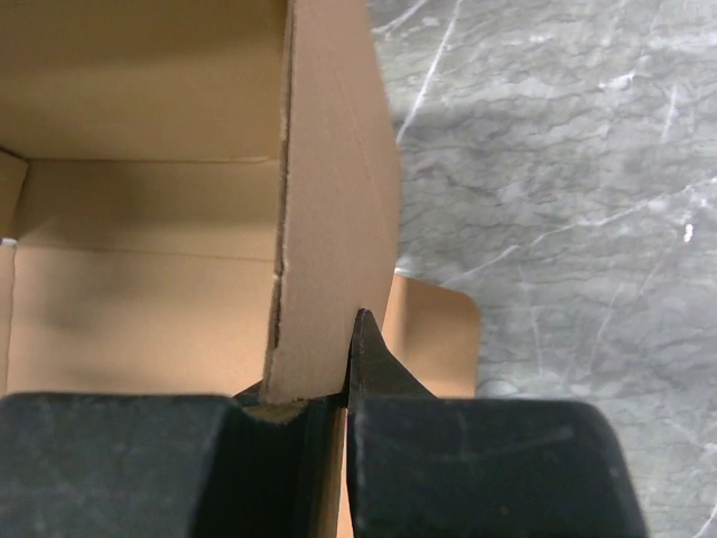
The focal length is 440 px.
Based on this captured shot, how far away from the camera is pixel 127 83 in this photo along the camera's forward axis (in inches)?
7.28

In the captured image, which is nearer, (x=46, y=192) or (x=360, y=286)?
(x=360, y=286)

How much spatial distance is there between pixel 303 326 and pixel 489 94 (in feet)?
0.65

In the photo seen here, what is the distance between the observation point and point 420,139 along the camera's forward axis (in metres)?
0.24

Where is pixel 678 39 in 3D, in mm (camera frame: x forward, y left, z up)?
(220, -157, 114)

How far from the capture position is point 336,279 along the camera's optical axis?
4.62 inches

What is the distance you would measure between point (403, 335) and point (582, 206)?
0.12 metres

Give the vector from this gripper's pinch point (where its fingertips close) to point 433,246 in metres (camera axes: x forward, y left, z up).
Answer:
(0.094, -0.042, 0.030)

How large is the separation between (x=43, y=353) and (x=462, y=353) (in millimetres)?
268

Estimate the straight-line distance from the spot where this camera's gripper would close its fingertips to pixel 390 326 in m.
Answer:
0.09

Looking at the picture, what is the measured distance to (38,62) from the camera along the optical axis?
0.570 feet

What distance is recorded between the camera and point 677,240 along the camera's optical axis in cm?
21.9

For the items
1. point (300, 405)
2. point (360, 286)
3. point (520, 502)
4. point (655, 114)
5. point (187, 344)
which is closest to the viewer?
point (520, 502)

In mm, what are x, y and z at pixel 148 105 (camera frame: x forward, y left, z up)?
(203, 101, 75)

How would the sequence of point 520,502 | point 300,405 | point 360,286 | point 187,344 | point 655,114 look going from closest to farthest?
point 520,502 → point 300,405 → point 360,286 → point 655,114 → point 187,344

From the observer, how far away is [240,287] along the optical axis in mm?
261

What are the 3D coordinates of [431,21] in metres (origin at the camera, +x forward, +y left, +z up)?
(0.245, -0.036, 0.137)

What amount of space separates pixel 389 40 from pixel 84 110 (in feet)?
0.54

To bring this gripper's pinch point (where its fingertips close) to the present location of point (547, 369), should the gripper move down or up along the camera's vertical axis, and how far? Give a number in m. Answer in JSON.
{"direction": "down", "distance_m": 0.035}

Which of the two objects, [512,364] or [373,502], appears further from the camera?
[512,364]

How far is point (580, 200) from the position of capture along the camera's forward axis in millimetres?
228

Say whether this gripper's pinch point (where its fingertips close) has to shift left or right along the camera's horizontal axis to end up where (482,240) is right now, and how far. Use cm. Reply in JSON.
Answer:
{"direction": "right", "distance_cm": 6.8}

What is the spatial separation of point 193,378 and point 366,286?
163mm

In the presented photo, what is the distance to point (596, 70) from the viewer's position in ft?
0.74

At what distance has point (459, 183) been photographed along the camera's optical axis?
9.48 inches

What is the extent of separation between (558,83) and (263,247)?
7.29 inches

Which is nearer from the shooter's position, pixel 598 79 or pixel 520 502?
pixel 520 502
